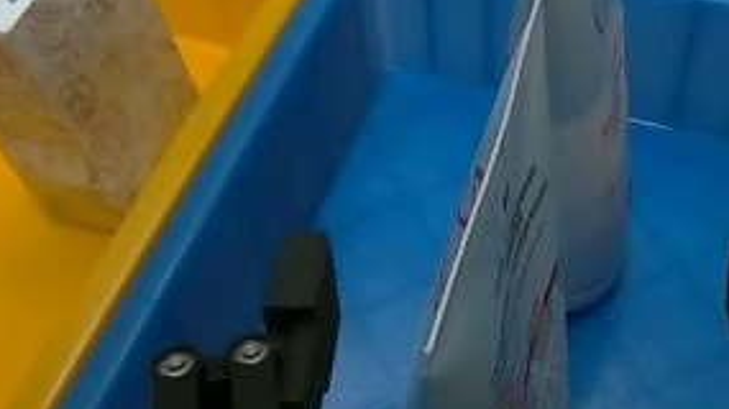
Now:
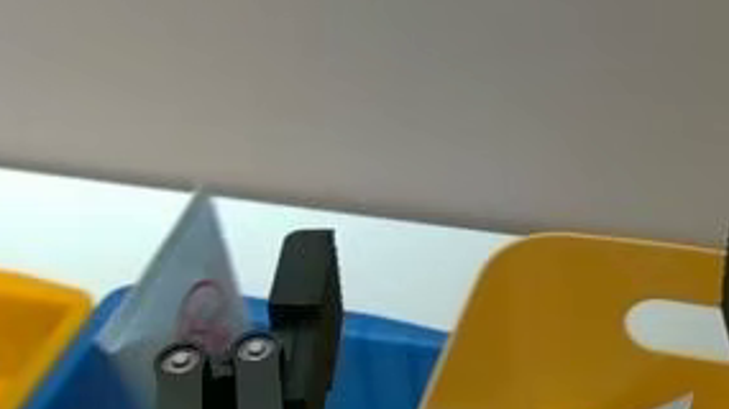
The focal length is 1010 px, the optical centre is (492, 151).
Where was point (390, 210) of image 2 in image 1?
out of view
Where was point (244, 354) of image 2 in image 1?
on the gripper
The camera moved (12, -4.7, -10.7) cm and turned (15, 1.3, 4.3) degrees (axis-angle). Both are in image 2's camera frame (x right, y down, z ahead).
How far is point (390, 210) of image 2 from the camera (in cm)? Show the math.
In image 1: out of view, so can't triangulate
Estimated depth ≈ 63.2 cm
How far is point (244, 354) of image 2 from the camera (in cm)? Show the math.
In image 1: it moves with the camera, so can't triangulate
Estimated depth ≈ 15.4 cm
